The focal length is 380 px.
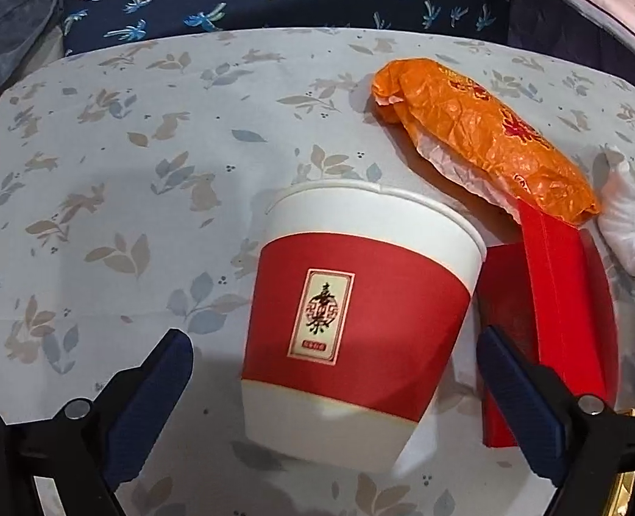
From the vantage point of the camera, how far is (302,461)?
120 mm

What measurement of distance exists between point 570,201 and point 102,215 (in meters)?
0.231

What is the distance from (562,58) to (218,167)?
685 mm

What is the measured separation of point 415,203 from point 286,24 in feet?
1.127

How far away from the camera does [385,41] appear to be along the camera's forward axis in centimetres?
24.4

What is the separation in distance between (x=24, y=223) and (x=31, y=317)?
58 mm

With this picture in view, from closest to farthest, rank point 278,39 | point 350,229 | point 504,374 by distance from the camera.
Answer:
1. point 504,374
2. point 350,229
3. point 278,39

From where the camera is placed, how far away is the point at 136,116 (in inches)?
7.83

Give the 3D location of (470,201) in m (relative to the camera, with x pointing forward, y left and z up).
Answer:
(0.177, -0.077, 0.027)

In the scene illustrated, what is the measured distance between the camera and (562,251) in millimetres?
118

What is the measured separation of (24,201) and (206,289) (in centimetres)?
13.2

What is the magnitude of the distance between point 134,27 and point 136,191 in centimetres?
25.3

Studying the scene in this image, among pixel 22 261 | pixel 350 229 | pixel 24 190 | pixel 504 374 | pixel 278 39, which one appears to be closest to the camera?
pixel 504 374

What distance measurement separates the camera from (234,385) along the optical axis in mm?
133

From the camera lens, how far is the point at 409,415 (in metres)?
0.102

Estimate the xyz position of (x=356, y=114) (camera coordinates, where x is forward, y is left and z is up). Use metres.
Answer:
(0.204, -0.022, 0.082)

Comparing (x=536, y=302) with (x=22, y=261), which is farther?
(x=22, y=261)

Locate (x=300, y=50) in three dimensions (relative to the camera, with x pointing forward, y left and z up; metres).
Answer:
(0.233, 0.013, 0.144)

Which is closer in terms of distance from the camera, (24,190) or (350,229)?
(350,229)

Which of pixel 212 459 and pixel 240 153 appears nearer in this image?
pixel 212 459

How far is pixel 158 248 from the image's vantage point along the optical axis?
15.8cm

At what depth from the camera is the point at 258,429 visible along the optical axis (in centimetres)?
10.2

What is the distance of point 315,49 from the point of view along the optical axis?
235 millimetres
